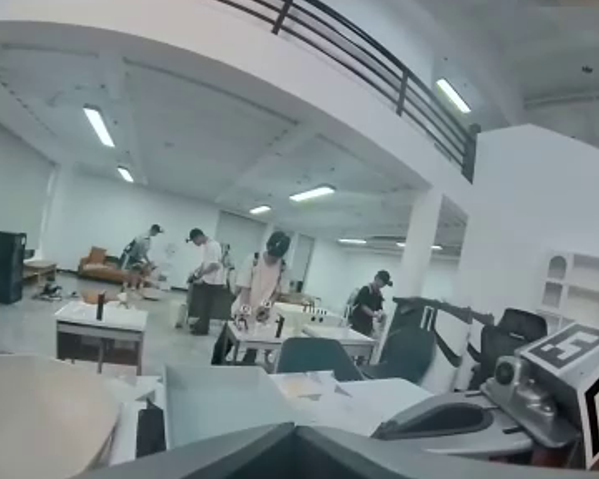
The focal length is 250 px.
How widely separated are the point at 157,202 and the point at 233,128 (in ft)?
10.174

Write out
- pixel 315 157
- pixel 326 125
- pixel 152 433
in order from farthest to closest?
pixel 315 157 > pixel 326 125 > pixel 152 433

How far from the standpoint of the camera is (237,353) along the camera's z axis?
175.5cm

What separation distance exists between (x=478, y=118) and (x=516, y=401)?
556.9 cm

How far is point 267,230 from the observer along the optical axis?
612.0 centimetres

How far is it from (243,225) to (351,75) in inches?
163.55

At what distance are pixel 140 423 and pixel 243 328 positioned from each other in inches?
70.46

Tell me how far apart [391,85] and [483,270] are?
2475 millimetres

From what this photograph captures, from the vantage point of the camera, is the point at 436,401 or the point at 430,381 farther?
the point at 430,381

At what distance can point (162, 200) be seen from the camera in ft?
17.328

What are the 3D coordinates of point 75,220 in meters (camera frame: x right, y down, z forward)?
(-4.752, -0.638, 4.429)

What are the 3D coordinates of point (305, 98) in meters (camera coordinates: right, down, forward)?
(0.045, -1.146, 1.986)

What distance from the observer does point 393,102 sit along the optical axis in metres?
2.739

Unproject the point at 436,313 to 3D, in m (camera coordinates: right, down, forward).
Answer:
(1.167, 0.587, 1.890)

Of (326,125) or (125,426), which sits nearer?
(125,426)

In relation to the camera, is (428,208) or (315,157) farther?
(315,157)

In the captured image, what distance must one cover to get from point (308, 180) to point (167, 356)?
3.476 meters

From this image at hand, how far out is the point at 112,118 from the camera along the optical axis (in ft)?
10.018

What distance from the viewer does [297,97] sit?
6.443 feet

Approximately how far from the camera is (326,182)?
4.279m

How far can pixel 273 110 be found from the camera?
269.7 centimetres

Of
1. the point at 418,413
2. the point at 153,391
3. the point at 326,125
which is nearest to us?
the point at 418,413

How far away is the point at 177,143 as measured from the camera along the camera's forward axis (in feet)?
12.635
